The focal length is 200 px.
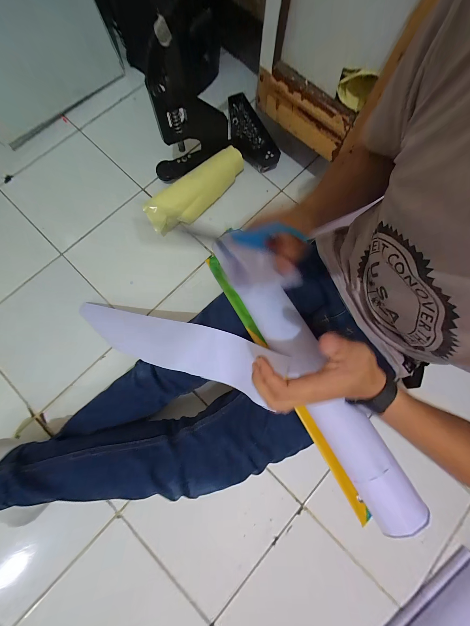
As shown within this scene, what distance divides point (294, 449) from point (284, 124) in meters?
0.744

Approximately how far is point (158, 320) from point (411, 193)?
439mm

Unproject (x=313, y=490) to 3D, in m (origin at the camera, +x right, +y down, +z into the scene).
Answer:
(0.189, 0.427, 0.481)

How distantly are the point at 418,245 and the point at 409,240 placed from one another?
0.53 inches

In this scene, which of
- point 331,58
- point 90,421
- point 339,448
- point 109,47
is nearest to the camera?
point 339,448

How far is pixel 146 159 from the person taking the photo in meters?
0.808

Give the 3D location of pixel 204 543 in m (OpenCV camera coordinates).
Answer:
(-0.069, 0.526, 0.456)

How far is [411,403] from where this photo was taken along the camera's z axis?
0.259 m

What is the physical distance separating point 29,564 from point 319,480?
69.8cm

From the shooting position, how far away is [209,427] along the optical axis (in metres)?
0.336

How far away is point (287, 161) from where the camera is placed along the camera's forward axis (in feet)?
1.998

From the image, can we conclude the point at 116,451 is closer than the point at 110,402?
Yes

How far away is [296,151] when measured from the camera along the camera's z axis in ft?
1.980

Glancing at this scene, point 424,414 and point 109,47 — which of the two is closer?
point 424,414

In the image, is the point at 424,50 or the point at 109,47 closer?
the point at 424,50

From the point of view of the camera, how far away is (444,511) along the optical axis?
20.10 inches

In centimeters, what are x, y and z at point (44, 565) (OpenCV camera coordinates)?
(-43.9, 58.4, 46.2)

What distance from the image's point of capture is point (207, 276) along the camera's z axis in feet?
1.838

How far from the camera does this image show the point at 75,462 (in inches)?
13.83

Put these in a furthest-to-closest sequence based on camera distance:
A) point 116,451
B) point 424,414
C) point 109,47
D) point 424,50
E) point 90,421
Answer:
point 109,47 > point 90,421 > point 116,451 > point 424,414 > point 424,50

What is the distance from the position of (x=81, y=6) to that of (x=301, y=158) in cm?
73.7

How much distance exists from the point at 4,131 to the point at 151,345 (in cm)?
78.1

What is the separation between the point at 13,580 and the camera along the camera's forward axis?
0.441 m
